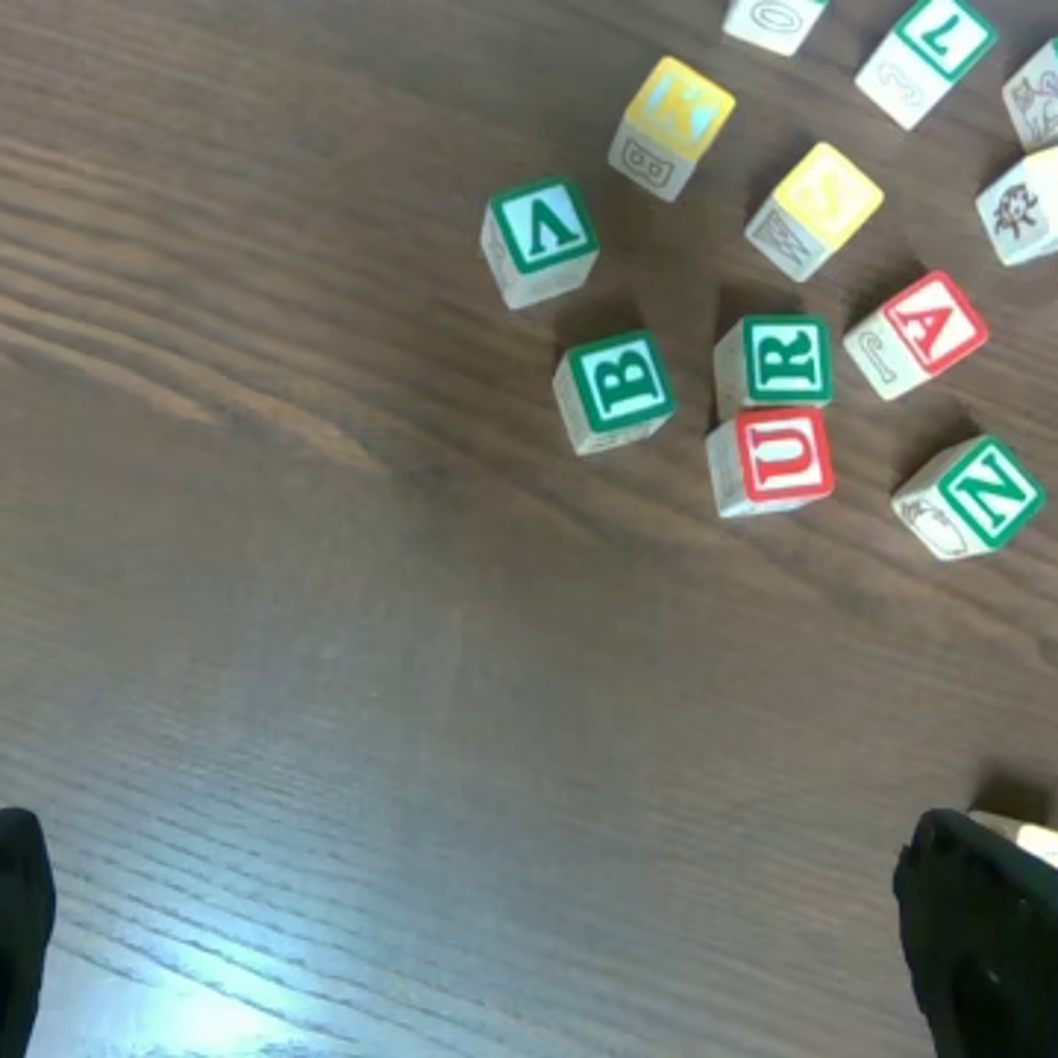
the block near (680, 113) physical width:
30 mm
estimated depth of the block near (680, 113):
328 mm
